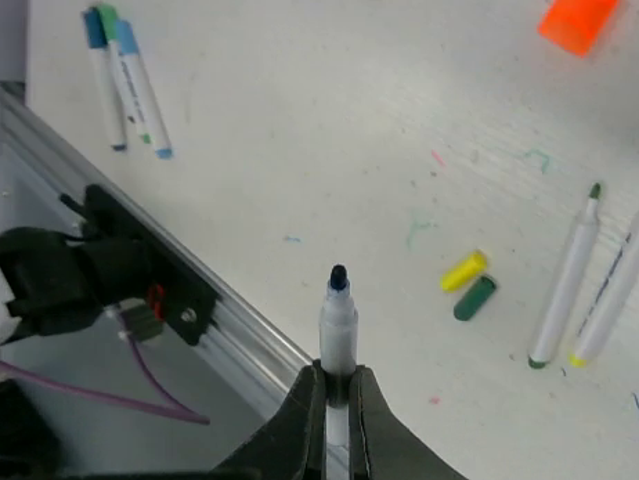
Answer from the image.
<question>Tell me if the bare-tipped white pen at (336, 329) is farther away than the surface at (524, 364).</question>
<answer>No.</answer>
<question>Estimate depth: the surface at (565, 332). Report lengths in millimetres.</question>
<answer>It's about 303 millimeters away.</answer>
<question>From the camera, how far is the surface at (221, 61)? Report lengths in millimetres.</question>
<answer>I'd estimate 427 millimeters.</answer>
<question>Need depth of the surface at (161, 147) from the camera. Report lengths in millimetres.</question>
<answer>Somewhere near 487 millimeters.</answer>
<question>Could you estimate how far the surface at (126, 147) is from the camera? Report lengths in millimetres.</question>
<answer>532 millimeters, roughly.</answer>
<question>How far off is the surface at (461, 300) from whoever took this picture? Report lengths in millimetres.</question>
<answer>Roughly 334 millimeters from the viewpoint.</answer>
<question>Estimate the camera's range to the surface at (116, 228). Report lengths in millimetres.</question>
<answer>557 millimeters, roughly.</answer>
